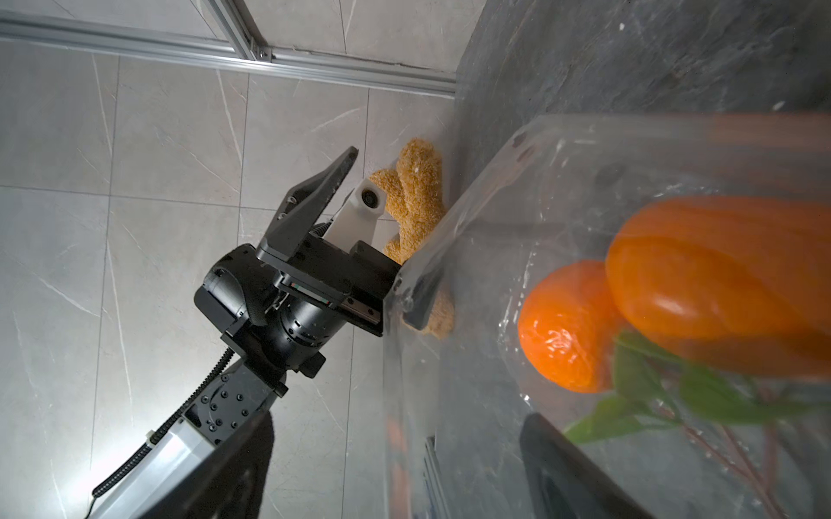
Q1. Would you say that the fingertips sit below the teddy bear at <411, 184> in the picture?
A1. Yes.

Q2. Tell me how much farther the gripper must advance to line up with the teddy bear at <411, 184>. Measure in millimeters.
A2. That'd be 389mm.

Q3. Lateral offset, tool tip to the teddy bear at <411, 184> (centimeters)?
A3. About 1.3cm right.

